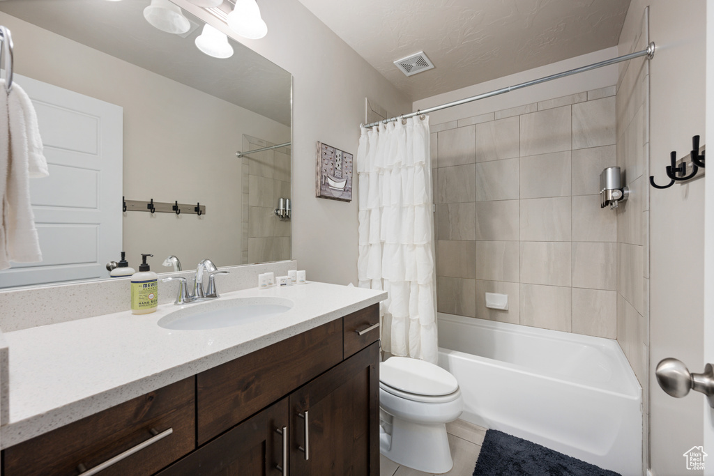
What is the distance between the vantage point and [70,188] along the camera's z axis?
868 mm

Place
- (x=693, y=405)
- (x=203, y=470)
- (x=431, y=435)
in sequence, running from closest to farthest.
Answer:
(x=203, y=470) < (x=693, y=405) < (x=431, y=435)

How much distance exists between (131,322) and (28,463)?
0.47 m

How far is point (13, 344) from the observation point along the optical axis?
2.19ft

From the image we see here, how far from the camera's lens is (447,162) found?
2.68 metres

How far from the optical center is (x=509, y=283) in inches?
94.3

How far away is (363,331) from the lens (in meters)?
1.11

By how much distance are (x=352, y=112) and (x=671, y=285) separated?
5.99 feet

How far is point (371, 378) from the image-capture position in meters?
1.17

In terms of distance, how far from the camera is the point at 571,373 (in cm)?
201

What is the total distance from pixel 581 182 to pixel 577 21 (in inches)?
39.8

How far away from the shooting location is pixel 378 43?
1963mm

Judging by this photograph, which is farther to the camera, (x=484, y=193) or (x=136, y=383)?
(x=484, y=193)

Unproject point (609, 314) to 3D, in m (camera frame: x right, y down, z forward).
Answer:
(1.74, 0.53, 2.05)

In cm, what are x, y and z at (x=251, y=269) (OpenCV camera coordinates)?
(-48, 14, 136)

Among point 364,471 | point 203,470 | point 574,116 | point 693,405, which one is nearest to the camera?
point 203,470

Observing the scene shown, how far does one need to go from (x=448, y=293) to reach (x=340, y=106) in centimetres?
180

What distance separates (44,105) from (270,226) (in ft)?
2.79

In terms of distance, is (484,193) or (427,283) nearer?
(427,283)

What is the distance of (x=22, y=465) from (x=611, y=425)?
2.04 metres

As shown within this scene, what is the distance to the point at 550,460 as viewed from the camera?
1479 mm

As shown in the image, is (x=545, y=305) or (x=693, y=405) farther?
(x=545, y=305)

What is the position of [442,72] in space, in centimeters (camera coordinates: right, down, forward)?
(67, -130, 233)
